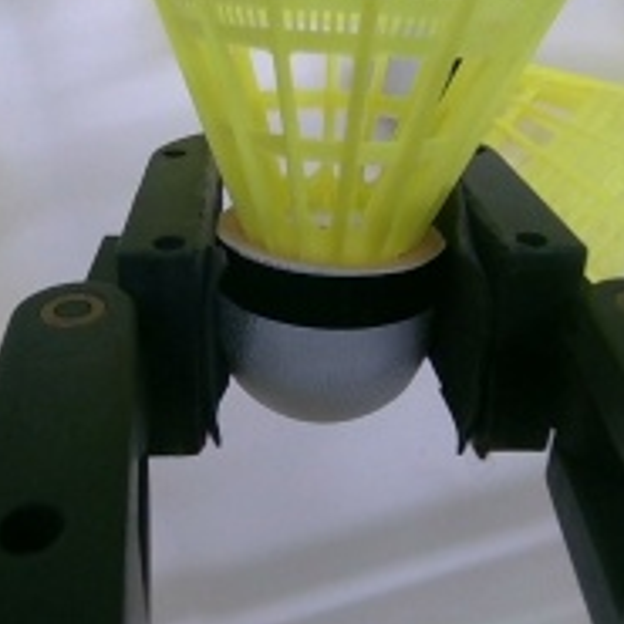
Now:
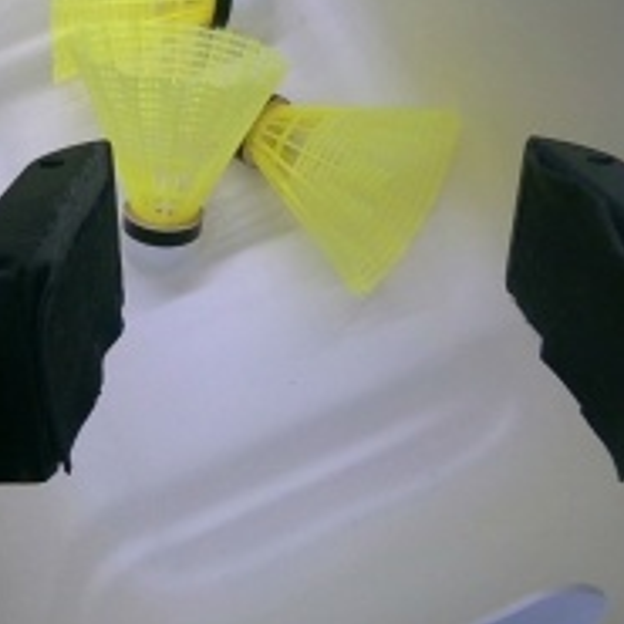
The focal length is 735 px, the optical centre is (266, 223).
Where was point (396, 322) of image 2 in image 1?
hidden
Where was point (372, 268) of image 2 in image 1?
hidden
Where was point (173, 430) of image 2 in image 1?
[253, 491]
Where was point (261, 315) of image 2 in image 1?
hidden
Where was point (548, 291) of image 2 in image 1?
on the gripper
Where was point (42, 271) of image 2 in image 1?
on the gripper
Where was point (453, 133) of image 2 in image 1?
out of view
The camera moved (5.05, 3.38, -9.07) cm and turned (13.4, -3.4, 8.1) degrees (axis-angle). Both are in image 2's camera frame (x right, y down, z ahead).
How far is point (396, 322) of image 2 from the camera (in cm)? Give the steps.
Same point in image 1: hidden, so can't triangulate
Estimated depth ≈ 25.5 cm
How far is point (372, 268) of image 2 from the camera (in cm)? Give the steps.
Same point in image 1: hidden, so can't triangulate
Estimated depth ≈ 24.3 cm
